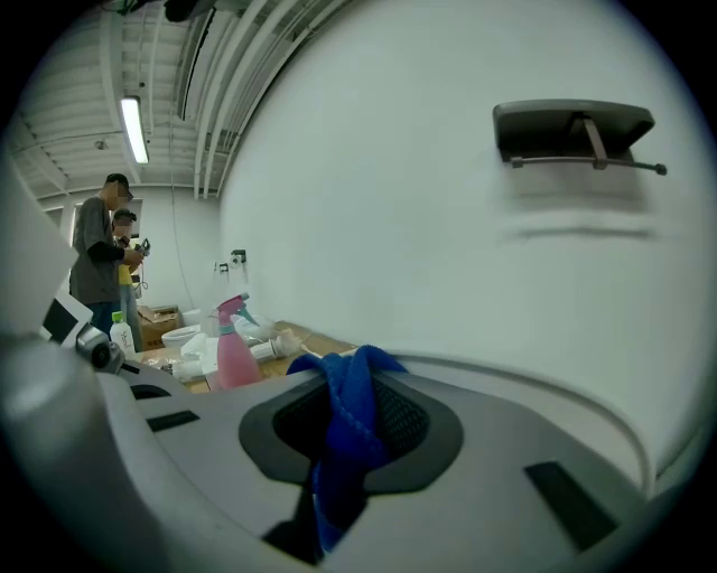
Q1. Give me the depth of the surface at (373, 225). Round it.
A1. 40 cm

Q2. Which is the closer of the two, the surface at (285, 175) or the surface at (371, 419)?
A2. the surface at (371, 419)

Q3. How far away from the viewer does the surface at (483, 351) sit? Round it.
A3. 26 cm

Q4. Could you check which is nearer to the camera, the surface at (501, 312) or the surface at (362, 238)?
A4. the surface at (501, 312)

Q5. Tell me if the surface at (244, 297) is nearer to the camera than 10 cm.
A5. no

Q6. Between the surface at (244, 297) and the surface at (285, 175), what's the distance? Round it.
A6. 69 cm

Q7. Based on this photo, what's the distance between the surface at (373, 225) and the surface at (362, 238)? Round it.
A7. 5 cm

